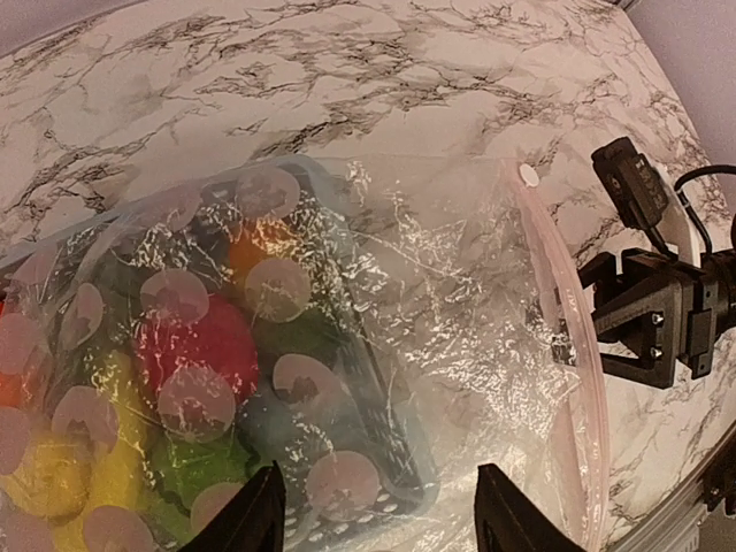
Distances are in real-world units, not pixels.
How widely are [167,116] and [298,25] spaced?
157 millimetres

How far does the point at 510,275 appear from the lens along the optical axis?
1.023ft

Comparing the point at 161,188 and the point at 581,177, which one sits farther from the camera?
the point at 581,177

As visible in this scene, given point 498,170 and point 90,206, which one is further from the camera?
point 498,170

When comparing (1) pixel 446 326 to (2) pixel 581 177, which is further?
(2) pixel 581 177

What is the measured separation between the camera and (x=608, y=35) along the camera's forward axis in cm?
44.5

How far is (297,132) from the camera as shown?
0.296 meters

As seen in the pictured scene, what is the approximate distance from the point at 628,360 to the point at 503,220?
165 mm

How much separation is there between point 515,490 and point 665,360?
0.548ft

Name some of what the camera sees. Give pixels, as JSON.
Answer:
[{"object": "red apple", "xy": [205, 336]}]

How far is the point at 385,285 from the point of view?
0.942 feet

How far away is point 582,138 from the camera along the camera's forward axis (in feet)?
1.215

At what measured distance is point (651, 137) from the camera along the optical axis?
1.346ft

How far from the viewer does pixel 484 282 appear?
0.306 metres

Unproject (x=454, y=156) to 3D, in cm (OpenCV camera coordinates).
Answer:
(7.0, -11.1, 32.4)

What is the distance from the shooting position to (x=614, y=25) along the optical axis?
45.9 centimetres

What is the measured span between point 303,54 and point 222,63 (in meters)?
0.075

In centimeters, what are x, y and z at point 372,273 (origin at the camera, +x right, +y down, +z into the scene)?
(-0.2, -0.8, 28.6)
